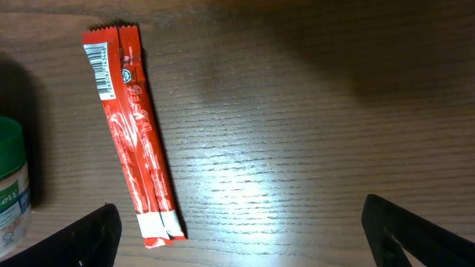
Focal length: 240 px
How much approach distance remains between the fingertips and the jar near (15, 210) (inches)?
about 2in
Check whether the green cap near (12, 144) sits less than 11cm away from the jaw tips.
no
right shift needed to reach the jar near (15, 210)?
no
